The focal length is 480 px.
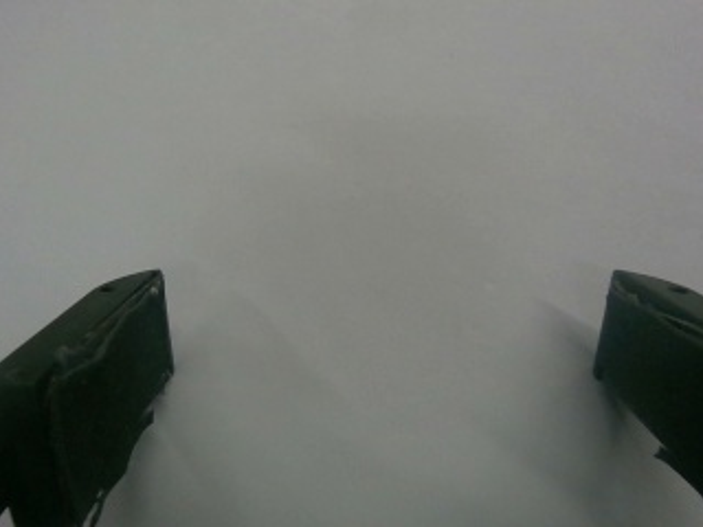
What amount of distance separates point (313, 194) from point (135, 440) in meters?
0.068

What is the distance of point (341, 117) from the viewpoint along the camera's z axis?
13.3cm

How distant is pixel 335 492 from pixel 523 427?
0.041 meters

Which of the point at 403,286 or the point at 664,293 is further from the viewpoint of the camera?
the point at 403,286

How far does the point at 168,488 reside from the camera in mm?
92

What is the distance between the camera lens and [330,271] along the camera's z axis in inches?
4.40

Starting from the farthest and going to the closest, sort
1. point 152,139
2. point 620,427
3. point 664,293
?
1. point 152,139
2. point 620,427
3. point 664,293

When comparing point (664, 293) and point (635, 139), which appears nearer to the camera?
point (664, 293)

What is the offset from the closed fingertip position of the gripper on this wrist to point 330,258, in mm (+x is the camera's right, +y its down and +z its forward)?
(-12, -8, 1)

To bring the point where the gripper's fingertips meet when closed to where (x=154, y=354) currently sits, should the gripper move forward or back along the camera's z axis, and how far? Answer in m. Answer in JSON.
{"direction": "back", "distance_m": 0.031}

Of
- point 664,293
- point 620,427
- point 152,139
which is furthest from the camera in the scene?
point 152,139

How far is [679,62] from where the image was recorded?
0.474 ft

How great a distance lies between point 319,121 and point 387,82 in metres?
0.025

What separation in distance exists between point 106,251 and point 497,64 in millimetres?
121

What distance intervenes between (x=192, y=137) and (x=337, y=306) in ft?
0.206

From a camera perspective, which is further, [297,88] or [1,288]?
[297,88]

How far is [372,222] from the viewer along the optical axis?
11.7 cm

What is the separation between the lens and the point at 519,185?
0.122 meters

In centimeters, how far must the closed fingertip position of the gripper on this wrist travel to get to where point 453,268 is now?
1.8

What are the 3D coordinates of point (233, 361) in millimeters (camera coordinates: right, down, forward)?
(-25, 21, 102)

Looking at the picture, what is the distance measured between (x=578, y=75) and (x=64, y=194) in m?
0.147

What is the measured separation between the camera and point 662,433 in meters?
0.071

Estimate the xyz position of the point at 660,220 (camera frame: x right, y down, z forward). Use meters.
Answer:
(0.076, -0.011, 0.119)

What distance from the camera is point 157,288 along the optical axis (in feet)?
0.273

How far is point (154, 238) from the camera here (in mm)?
113

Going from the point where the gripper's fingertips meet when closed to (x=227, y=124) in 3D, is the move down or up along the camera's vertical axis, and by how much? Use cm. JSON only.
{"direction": "up", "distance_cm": 4.5}

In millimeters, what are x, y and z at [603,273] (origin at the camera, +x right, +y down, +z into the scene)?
(59, 2, 113)
